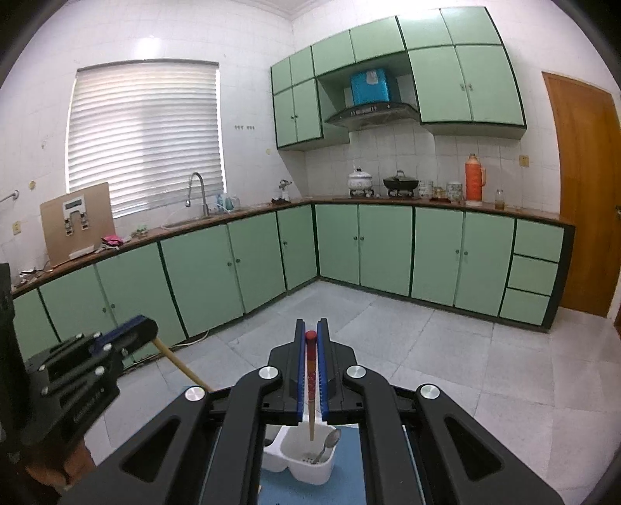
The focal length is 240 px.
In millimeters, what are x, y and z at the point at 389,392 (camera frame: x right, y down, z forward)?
(25, 40, 64)

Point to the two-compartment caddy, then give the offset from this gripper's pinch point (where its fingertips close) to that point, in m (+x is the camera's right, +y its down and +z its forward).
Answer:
(299, 464), offset (-0.016, 0.219, 0.097)

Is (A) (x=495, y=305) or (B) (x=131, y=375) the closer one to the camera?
(B) (x=131, y=375)

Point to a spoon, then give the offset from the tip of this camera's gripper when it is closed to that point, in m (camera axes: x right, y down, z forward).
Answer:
(328,443), offset (0.023, 0.206, 0.127)

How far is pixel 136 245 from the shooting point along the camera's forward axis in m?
1.10

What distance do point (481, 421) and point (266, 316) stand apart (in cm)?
159.3

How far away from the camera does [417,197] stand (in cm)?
166.0

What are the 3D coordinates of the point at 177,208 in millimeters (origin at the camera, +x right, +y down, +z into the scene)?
(-1102, -466, 1728)

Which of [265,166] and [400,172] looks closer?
[400,172]

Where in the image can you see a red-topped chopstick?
(310, 384)

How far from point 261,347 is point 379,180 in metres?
1.85

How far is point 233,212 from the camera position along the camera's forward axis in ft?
5.63

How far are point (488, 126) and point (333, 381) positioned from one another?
183.3 cm

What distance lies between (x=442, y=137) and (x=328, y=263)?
1.60m

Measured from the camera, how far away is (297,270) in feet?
7.02

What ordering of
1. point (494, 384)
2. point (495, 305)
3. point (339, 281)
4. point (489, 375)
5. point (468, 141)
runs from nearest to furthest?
1. point (494, 384)
2. point (489, 375)
3. point (495, 305)
4. point (468, 141)
5. point (339, 281)

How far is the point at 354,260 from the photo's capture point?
2032mm

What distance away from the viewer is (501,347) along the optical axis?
42.06 inches

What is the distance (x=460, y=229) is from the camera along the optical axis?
1.33 meters

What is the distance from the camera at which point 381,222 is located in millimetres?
1737
